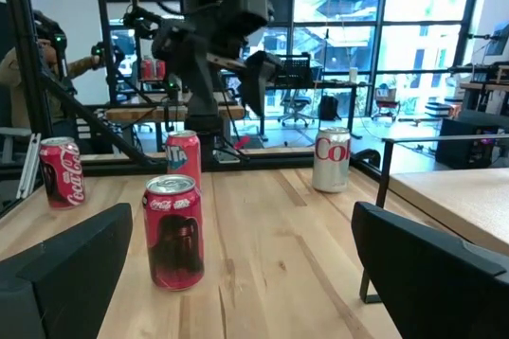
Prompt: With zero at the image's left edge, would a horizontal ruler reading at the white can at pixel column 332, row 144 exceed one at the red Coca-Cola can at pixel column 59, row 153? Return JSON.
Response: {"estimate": "yes"}

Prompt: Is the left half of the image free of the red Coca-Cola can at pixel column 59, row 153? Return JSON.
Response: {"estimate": "no"}

